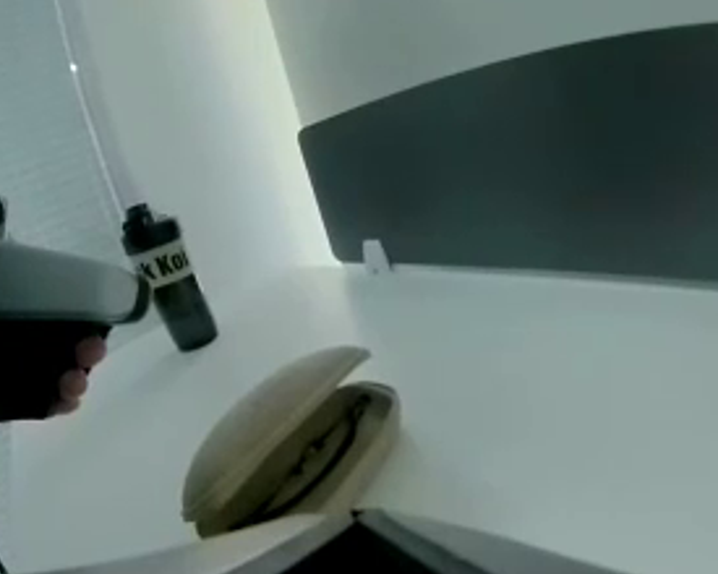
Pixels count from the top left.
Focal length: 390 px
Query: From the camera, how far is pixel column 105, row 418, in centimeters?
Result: 43.9 centimeters.
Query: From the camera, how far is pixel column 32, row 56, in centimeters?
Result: 54.1 centimeters.
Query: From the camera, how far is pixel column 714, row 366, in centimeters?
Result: 24.5 centimeters.
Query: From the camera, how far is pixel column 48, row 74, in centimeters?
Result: 56.6 centimeters.
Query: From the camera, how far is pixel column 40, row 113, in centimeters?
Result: 56.9 centimeters.
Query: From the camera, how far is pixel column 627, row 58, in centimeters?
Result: 29.0 centimeters.
